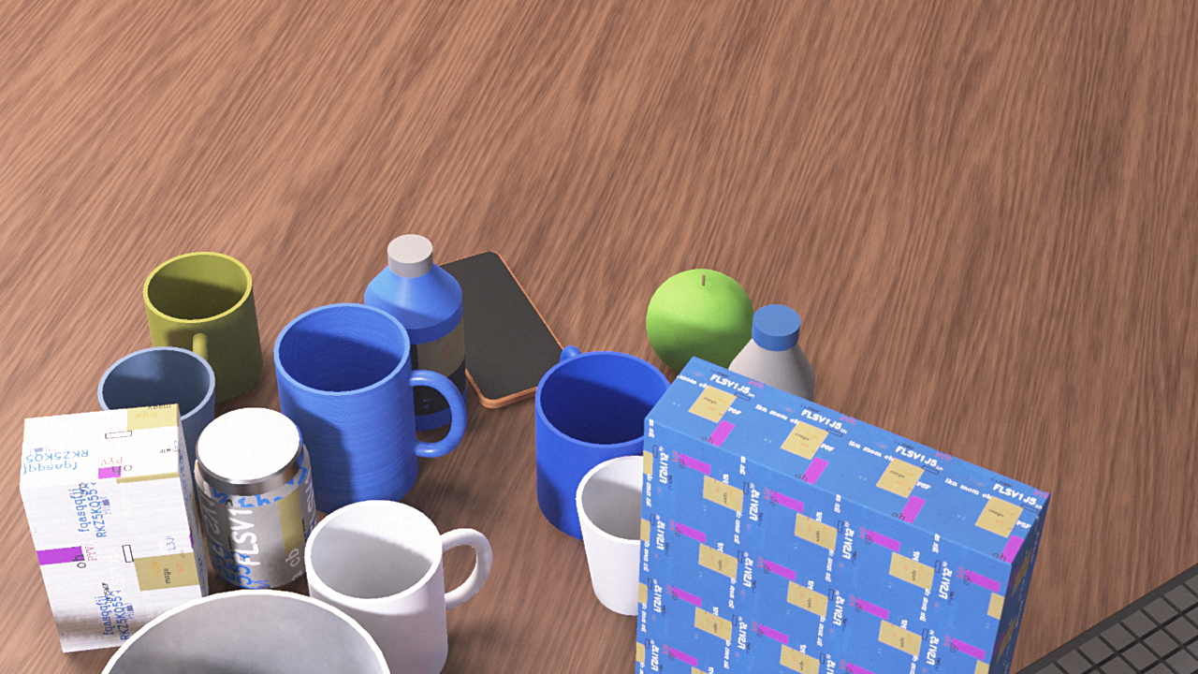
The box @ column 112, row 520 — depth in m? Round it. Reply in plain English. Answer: Depth: 1.2 m.
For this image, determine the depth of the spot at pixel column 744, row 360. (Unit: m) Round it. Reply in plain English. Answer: The depth is 1.3 m.
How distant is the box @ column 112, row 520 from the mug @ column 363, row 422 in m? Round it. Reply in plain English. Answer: Just about 0.2 m.
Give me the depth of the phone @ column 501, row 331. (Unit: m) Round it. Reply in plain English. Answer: 1.5 m, roughly.
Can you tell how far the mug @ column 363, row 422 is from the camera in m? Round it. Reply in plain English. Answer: The mug @ column 363, row 422 sits about 1.3 m away.
